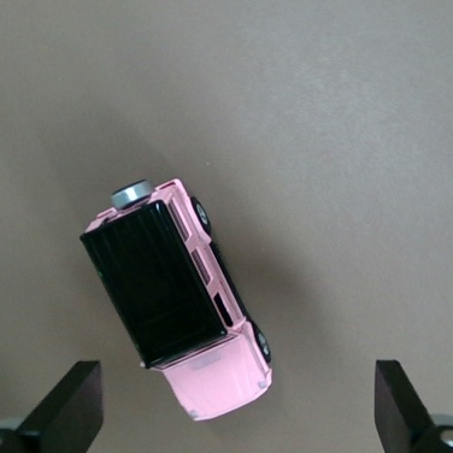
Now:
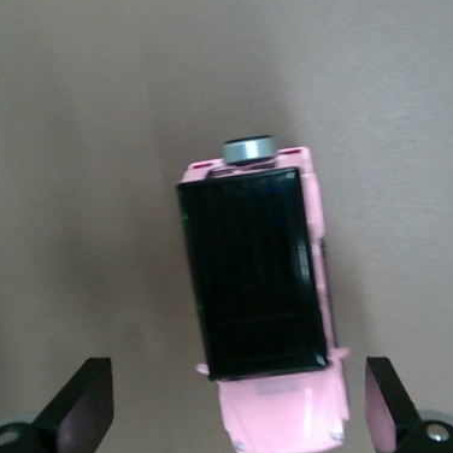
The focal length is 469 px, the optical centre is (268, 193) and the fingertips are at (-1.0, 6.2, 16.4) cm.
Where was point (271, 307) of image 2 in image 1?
[173, 304]
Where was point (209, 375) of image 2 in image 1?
[145, 366]
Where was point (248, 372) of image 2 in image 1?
[174, 355]
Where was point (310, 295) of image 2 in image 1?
[199, 288]
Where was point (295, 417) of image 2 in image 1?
[226, 380]
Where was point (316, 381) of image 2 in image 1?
[232, 348]
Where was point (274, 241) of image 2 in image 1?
[160, 257]
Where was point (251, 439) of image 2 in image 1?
[200, 406]
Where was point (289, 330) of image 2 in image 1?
[190, 315]
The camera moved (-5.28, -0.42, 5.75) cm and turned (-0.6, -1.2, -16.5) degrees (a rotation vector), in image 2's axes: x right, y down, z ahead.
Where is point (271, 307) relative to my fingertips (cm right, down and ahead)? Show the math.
Match in image 1: (173, 304)
Lens distortion: small
Without the rotation = (173, 304) rotated by (0.6, 1.2, 16.5) degrees = (157, 268)
Disparity in x = 157 - 271 = -114 px
Pixels from centre = 157 - 268 = -111 px
Depth = (focal length * move right - pixels from centre * move ahead) / disparity = (469 * (-5.28) - (-111) * 5.75) / (-114) = (-2476.32 - (-638.25)) / (-114) = -1838.07 / (-114) = 16.1 cm
Right of the camera = (x - centre x) * depth / focal length = (271 - 268) * 16.1 / 469 = 0.1 cm
Down from the camera = (y - centre y) * depth / focal length = (307 - 193) * 16.1 / 469 = 3.9 cm
Offset = (right, down, depth) - fingertips = (0.1, 3.9, 16.1) - (-1.0, 6.2, 16.4) = (1.1, -2.3, -0.3) cm
Is that point where the fingertips would close? no
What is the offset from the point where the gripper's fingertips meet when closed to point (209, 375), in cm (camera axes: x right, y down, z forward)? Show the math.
Match in image 1: (145, 366)
Lens distortion: small
Without the rotation = (145, 366) rotated by (0.6, 1.2, 16.5) degrees = (113, 319)
Disparity in x = 113 - 209 = -96 px
Pixels from centre = 113 - 268 = -155 px
Depth = (focal length * move right - pixels from centre * move ahead) / disparity = (469 * (-5.28) - (-155) * 5.75) / (-96) = (-2476.32 - (-891.25)) / (-96) = -1585.07 / (-96) = 16.5 cm
Right of the camera = (x - centre x) * depth / focal length = (209 - 268) * 16.5 / 469 = -2.1 cm
Down from the camera = (y - centre y) * depth / focal length = (375 - 193) * 16.5 / 469 = 6.4 cm
Offset = (right, down, depth) - fingertips = (-2.1, 6.4, 16.5) - (-1.0, 6.2, 16.4) = (-1.1, 0.2, 0.1) cm
Is that point where the fingertips would close? yes
